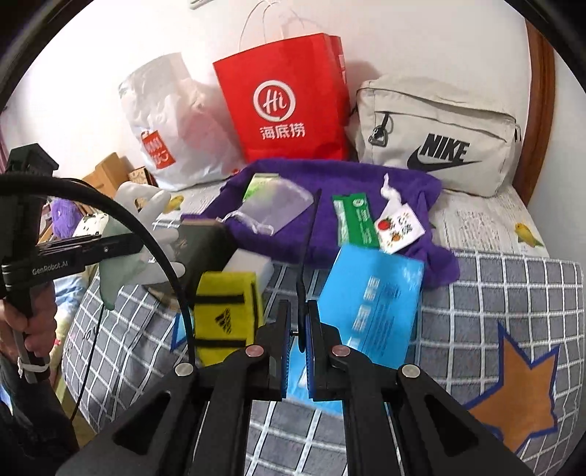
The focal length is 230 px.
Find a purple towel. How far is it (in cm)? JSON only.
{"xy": [336, 177], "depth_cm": 39.7}
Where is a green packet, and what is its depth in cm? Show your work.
Pixel: (355, 222)
Edge pixels: (338, 224), (372, 220)
Size in pixels = √((372 - 338)² + (224 - 220)²) = 34 px
Physical size ≈ 5.0 cm
Distance = focal length × physical size / size in pixels = 230 × 5.0 / 34 = 33.8 cm
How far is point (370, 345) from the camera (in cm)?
15.2
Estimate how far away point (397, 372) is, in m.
0.07
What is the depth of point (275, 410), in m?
0.17
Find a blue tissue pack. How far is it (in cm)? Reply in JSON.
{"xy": [369, 296], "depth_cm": 17.9}
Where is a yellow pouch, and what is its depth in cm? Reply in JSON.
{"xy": [229, 304], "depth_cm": 21.9}
